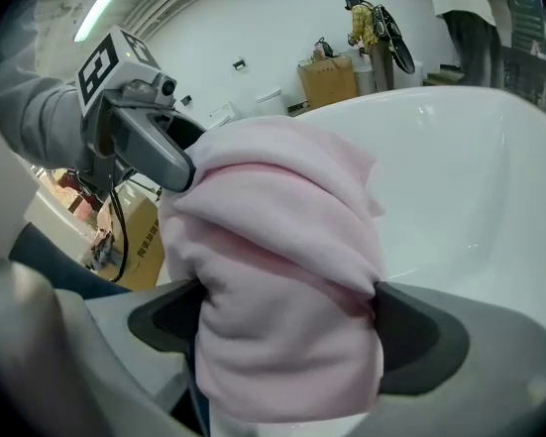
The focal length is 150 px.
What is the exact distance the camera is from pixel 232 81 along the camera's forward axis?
1890 mm

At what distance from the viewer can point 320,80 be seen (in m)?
1.275

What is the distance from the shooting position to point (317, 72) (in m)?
1.207

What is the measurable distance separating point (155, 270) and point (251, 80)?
285.6 centimetres

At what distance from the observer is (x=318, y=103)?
1509mm

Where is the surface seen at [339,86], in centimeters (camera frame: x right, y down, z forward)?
(76.1, -154.9, 129.0)

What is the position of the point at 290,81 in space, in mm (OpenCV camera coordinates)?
(255, -2203, 1865)

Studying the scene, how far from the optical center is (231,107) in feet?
6.649

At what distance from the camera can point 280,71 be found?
1.750 m

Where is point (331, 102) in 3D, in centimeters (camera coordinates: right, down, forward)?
(70.6, -143.0, 146.4)

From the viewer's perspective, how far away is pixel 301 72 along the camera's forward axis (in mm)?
1400

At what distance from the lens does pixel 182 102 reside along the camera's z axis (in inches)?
81.91

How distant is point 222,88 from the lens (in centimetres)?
197.7

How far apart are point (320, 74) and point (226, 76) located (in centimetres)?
159.9
